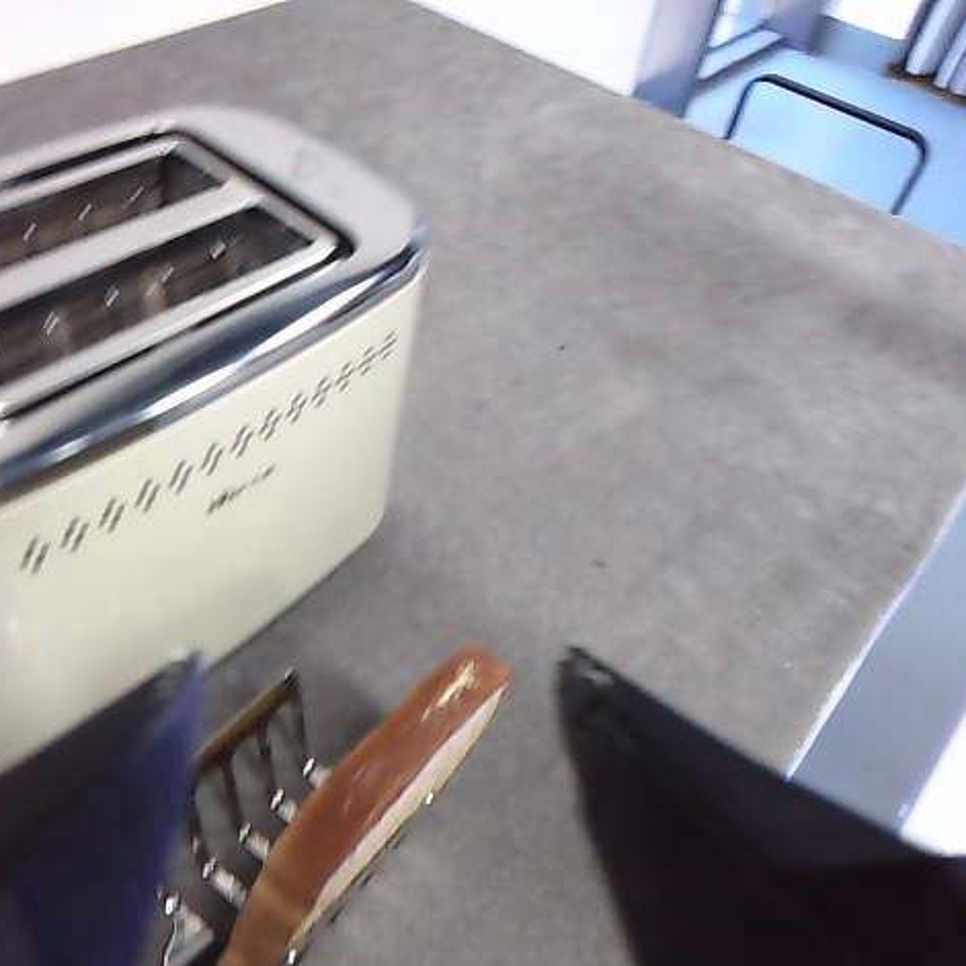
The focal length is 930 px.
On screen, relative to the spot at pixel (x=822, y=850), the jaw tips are higher.
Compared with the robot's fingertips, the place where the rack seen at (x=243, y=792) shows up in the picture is lower.
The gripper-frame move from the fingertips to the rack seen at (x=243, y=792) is 0.058 m to the left, 0.181 m down and 0.206 m forward.
